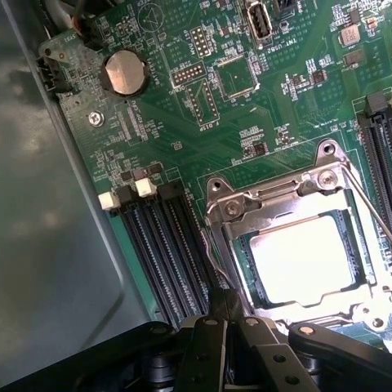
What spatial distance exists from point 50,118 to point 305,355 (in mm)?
154

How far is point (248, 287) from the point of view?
16.9 cm

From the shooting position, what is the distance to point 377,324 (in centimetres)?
16.5

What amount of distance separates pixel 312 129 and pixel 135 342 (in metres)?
0.118

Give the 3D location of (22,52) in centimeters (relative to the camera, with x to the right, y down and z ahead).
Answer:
(-8.5, -7.0, 15.7)

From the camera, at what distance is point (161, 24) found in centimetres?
15.2

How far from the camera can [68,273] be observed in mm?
141

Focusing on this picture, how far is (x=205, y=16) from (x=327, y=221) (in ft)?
0.365

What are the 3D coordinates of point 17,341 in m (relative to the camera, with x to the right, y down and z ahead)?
(-0.060, 0.049, 0.106)

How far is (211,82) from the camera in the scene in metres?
0.154

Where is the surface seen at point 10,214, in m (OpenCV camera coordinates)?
(-0.070, 0.007, 0.121)

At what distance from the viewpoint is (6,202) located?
0.121 meters

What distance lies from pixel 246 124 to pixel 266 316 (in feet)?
0.327

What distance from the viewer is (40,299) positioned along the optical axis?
0.122 meters

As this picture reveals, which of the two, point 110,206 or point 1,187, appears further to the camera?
point 110,206

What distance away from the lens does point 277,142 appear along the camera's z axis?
155 millimetres

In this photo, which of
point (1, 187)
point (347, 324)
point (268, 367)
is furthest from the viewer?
point (347, 324)

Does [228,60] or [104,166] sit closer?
[228,60]

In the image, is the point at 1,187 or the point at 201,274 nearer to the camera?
the point at 1,187

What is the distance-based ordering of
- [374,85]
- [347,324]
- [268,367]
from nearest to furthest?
[268,367] < [374,85] < [347,324]

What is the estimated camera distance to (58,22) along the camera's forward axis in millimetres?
173

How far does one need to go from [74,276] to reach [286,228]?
0.332 ft

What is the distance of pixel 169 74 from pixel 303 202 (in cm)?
8.9
